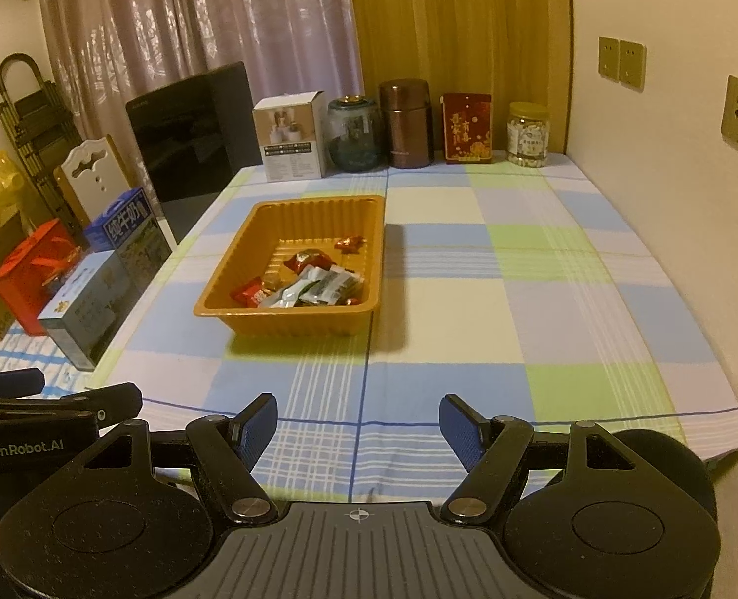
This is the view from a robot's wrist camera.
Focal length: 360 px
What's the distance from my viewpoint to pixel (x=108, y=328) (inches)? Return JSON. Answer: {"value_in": 31.8}
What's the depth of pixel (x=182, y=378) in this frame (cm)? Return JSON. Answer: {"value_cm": 39.9}
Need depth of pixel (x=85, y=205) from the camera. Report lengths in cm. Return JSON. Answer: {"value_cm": 112.1}
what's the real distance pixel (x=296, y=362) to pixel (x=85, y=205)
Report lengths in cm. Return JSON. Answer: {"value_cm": 134.8}
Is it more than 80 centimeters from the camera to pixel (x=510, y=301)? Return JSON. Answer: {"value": false}
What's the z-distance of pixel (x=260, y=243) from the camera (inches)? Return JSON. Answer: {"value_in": 21.9}
